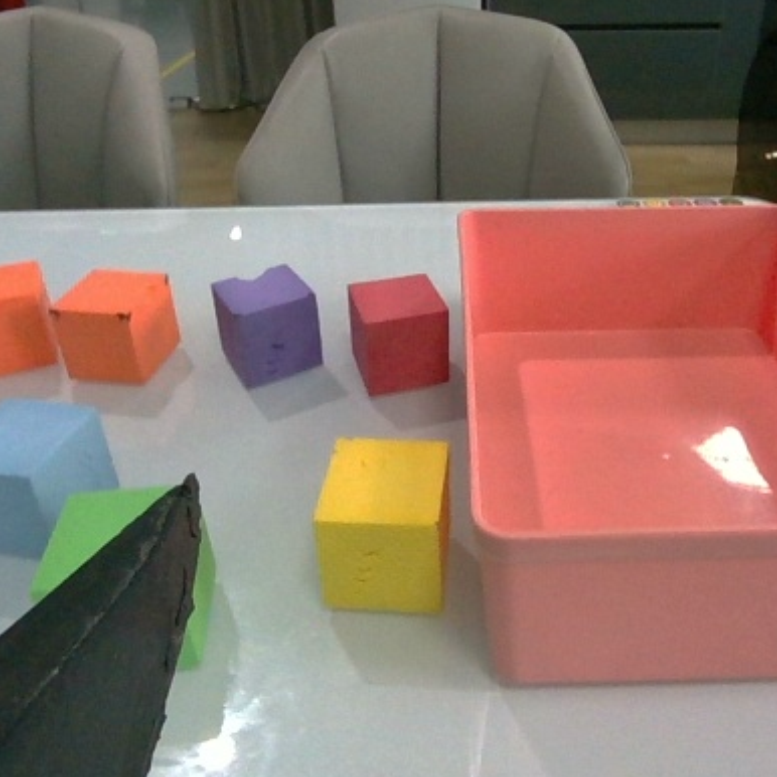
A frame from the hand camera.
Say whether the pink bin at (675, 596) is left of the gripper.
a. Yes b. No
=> b
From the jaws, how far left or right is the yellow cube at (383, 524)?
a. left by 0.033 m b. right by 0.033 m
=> a
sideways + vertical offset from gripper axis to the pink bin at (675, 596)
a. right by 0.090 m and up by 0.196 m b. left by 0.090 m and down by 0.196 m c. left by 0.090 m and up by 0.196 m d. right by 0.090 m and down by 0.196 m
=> d
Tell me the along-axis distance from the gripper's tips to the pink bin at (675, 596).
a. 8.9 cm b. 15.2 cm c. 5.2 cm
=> b
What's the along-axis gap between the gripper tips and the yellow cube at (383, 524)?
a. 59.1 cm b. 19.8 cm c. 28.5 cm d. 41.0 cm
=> b
